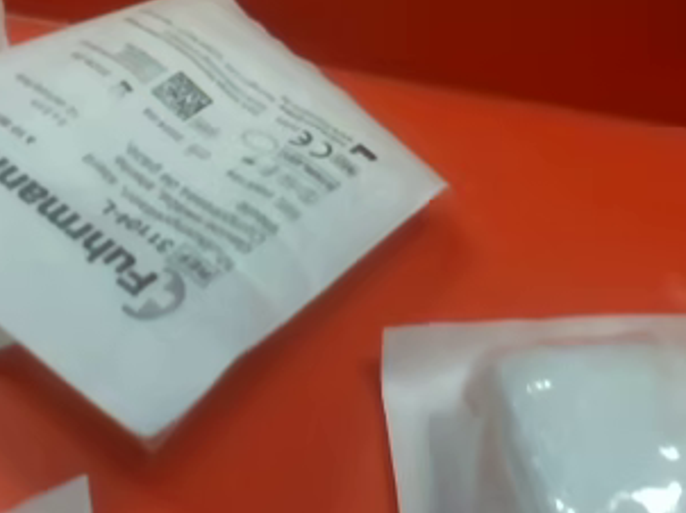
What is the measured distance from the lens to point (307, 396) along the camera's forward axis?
23.6 centimetres

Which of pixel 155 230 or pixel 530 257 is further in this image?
pixel 530 257

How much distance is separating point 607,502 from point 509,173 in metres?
0.085

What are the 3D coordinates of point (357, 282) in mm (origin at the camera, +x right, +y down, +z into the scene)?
(3, 5, 249)

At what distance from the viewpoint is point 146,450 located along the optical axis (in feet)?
0.754

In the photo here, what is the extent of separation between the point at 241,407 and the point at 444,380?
0.113ft

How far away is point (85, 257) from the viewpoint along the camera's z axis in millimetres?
205

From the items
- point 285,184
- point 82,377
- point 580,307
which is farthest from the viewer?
point 580,307

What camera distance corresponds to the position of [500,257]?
0.830 ft

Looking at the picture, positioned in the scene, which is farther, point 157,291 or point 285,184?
point 285,184

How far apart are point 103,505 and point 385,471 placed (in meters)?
0.046

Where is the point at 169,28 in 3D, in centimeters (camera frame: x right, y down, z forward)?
(-3.1, -4.1, 24.9)

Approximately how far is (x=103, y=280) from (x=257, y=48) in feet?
0.225

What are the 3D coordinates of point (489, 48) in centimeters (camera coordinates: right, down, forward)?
(2.8, -3.9, 26.3)

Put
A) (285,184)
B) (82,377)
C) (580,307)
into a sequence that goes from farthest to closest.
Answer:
(580,307) > (285,184) > (82,377)

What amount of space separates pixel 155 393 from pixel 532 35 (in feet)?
0.352

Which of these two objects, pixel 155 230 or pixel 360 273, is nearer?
pixel 155 230

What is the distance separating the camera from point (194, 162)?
22.8 cm

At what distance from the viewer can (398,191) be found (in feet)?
0.773

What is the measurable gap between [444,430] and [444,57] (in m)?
0.078

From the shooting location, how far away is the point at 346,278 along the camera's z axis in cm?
24.9

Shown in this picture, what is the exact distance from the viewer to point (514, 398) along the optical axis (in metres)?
0.205

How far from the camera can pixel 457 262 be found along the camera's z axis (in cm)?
25.2
